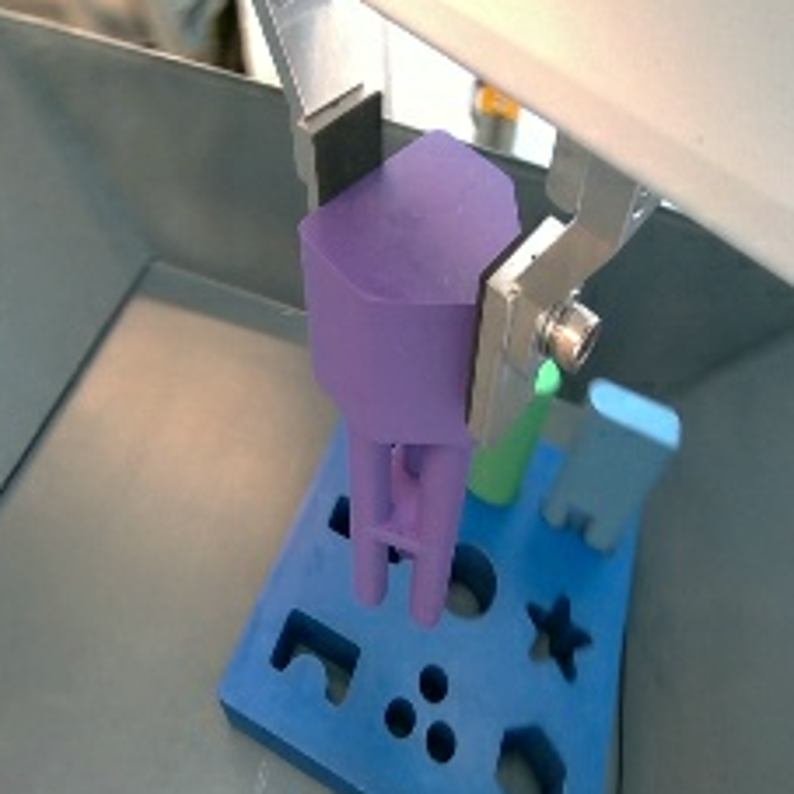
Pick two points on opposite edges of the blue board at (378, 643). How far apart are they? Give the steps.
Physical size ≈ 24.0 cm
Edge pixels: (248, 624), (618, 679)
Apparent size = √((618 − 248)² + (679 − 624)²) = 374 px
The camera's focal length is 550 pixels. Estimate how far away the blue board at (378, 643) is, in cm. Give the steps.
Distance = focal length × physical size ÷ apparent size = 550 × 24.0 ÷ 374 = 35.3 cm
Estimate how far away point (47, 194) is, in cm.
49.0
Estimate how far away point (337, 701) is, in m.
0.377
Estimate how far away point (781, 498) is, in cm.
37.2
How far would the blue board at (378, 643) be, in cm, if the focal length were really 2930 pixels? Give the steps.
Distance = focal length × physical size ÷ apparent size = 2930 × 24.0 ÷ 374 = 188.0 cm
